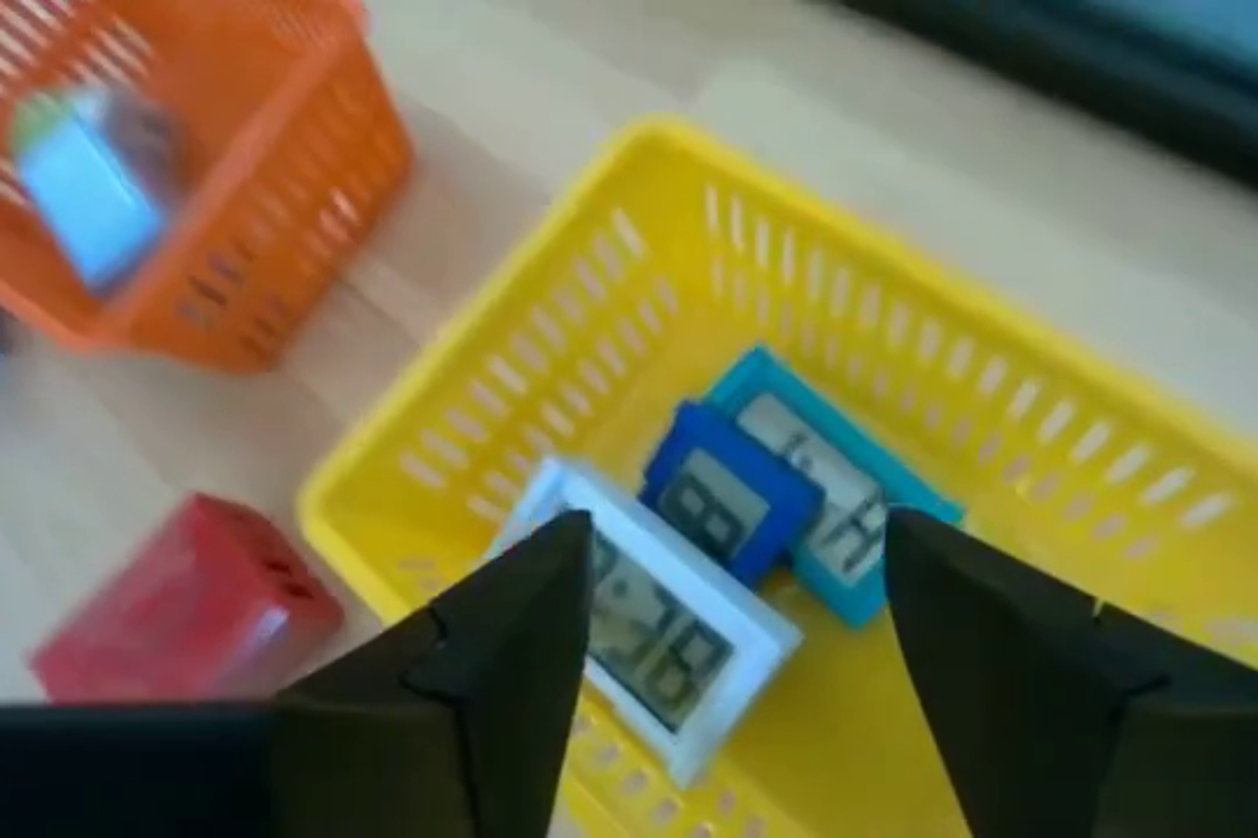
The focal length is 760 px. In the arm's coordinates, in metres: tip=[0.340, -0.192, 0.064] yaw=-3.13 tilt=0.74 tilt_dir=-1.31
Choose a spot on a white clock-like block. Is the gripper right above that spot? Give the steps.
White clock-like block: at (632, 618)
Where the gripper would land: (790, 600)
Error right in the picture ≈ -0.029 m
Error up in the picture ≈ -0.006 m
Picture right, in the arm's axes = (cos(yaw), sin(yaw)) = (cos(-3.13), sin(-3.13)) = (-1.000, -0.012)
Picture up, in the arm's axes = (-sin(yaw), cos(yaw)) = (0.012, -1.000)
Move = error right × picture right + error up × picture up = -0.029 × (-1.000, -0.012) + (-0.006) × (0.012, -1.000) = (0.029, 0.006) m
Goal = tip + move = (0.340, -0.192) + (0.029, 0.006) = (0.369, -0.186) m
Length of the move = √(0.029² + 0.006²) = 0.030 m
Lined up (within 0.02 m)? 0.030 ≥ 0.02, so no
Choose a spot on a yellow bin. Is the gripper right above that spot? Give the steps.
Yellow bin: at (1240, 559)
Where the gripper would land: (790, 600)
Error right in the picture ≈ 0.080 m
Error up in the picture ≈ 0.001 m
Picture right, in the arm's axes = (cos(yaw), sin(yaw)) = (cos(-3.13), sin(-3.13)) = (-1.000, -0.012)
Picture up, in the arm's axes = (-sin(yaw), cos(yaw)) = (0.012, -1.000)
Move = error right × picture right + error up × picture up = 0.080 × (-1.000, -0.012) + 0.001 × (0.012, -1.000) = (-0.080, -0.002) m
Goal = tip + move = (0.340, -0.192) + (-0.080, -0.002) = (0.260, -0.194) m
Length of the move = √((-0.080)² + (-0.002)²) = 0.080 m
Lined up (within 0.02 m)? 0.080 ≥ 0.02, so no
